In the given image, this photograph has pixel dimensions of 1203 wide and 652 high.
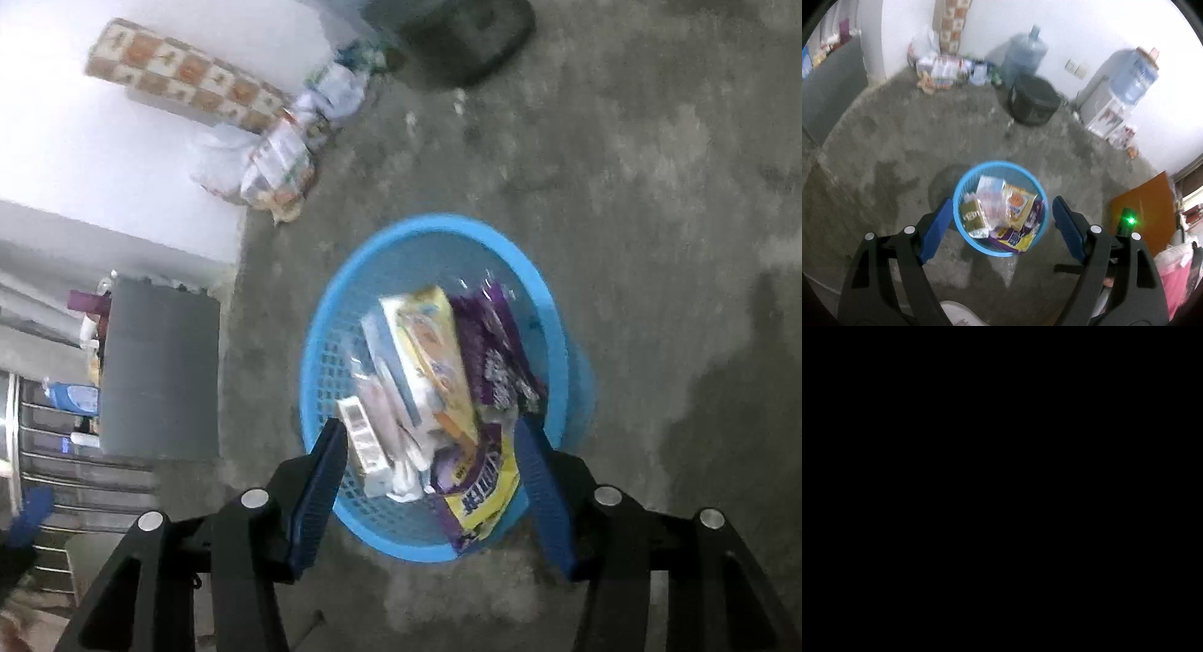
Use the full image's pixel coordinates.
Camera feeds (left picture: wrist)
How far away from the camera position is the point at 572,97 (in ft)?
1.418

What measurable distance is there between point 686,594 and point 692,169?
1.471 feet

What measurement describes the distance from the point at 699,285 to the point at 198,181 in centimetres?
137.4

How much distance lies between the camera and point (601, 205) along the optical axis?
0.389 m

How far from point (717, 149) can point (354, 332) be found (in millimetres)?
467

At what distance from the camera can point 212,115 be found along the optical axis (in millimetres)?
1018

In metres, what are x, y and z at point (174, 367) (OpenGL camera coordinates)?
(-0.727, -0.129, -1.046)

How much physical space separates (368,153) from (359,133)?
0.323ft

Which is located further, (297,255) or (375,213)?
(297,255)

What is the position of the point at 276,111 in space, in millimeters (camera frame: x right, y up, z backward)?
(-440, 735, -1096)

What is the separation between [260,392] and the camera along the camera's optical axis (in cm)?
89.2

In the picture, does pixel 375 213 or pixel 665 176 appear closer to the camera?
pixel 665 176

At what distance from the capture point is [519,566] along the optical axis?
1.231 feet

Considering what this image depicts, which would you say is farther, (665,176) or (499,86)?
(499,86)

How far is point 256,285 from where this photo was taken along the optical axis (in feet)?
3.372

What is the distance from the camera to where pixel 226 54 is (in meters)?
0.902

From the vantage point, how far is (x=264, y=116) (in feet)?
3.533
